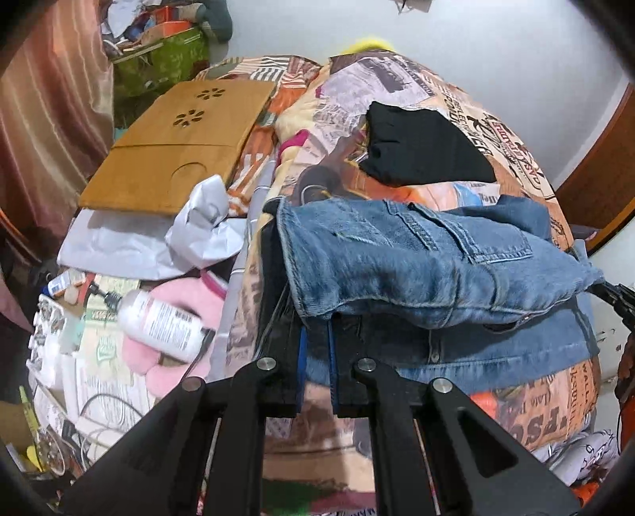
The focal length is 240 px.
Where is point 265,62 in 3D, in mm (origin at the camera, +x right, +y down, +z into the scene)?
(-219, -801, 766)

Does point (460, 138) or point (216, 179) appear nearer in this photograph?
point (216, 179)

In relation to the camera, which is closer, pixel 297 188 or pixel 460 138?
pixel 297 188

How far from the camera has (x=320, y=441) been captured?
5.74 inches

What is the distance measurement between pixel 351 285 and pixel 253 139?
52.5cm

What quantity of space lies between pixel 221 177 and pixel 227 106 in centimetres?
27.9

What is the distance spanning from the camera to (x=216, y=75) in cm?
69.2

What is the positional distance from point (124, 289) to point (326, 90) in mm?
702

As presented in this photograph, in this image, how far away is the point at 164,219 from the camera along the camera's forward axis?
1.219 ft

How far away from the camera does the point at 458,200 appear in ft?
1.091

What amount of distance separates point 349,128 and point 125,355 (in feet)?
2.074

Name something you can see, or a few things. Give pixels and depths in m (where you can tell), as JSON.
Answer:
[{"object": "white plastic bottle", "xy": [163, 322], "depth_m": 0.290}, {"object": "black folded garment", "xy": [421, 147], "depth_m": 0.427}, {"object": "faded blue denim pants", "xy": [417, 258]}]

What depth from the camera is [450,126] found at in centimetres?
45.6

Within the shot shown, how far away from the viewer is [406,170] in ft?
1.273

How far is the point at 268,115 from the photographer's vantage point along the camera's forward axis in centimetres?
67.8

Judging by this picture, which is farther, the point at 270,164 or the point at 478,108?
the point at 478,108

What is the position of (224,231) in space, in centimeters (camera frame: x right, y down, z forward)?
(-15.5, -3.9, 38.3)

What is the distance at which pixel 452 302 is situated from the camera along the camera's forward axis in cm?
10.6
